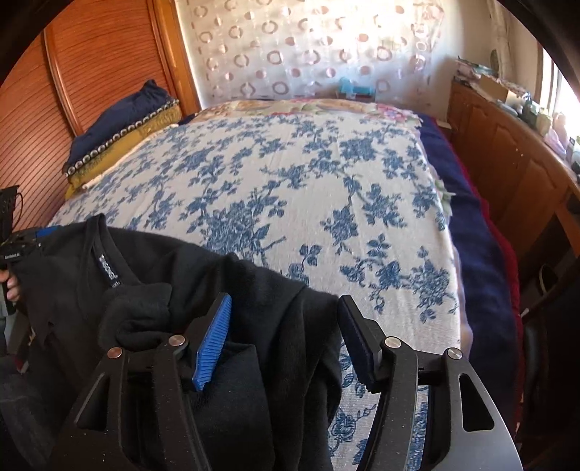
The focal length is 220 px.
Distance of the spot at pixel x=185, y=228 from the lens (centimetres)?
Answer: around 19.6 cm
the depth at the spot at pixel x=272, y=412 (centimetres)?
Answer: around 8.5 cm
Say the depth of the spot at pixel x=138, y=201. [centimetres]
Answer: around 24.4 cm
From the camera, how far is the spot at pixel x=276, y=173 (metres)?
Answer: around 0.231 m
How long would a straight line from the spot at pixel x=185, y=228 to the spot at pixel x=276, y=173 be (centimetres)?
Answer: around 10.9 cm
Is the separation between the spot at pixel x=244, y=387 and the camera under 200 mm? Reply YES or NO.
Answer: YES
